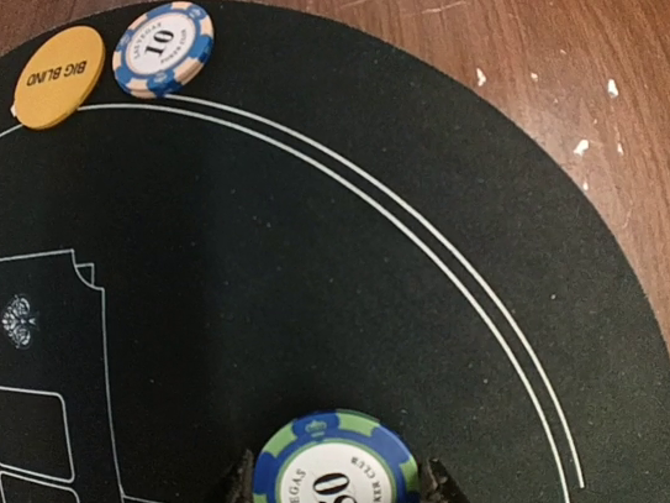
**Which is the more distant of pixel (647, 367) and pixel (95, 85)?
A: pixel (95, 85)
B: pixel (647, 367)**
A

**What depth does the camera see pixel (669, 247) at?
A: 11.1 cm
B: 5.7 cm
C: 2.9 cm**
A

**What's the depth of pixel (174, 161) in this frame?
A: 12.6 cm
B: 23.4 cm**
A

**What depth does the camera see pixel (379, 340) at?
A: 8.0 cm
B: 11.2 cm**
B

**Distance, pixel (95, 85) to pixel (268, 303)?
A: 7.7 cm
B: 5.4 cm
C: 11.0 cm
D: 3.7 cm**
C

**Which of pixel (6, 53) and pixel (268, 303) is the camera farther from?
A: pixel (6, 53)
B: pixel (268, 303)**
A

**How far apart are pixel (669, 247) and pixel (647, 367) in real space, point to point?
A: 4.2 cm
B: 2.4 cm**
A

